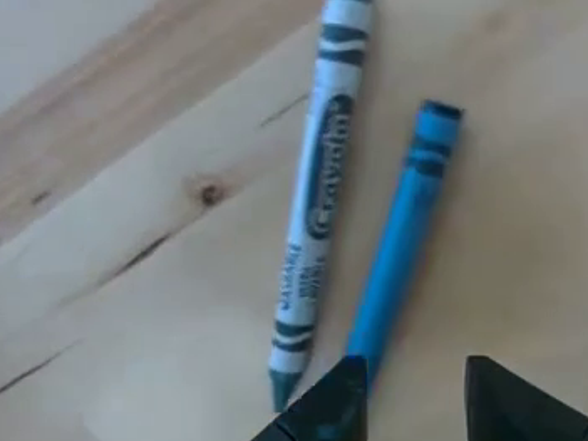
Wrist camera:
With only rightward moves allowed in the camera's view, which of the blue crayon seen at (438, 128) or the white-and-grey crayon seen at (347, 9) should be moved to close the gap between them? the white-and-grey crayon
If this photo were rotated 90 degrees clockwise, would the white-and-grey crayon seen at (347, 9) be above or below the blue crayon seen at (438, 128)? above
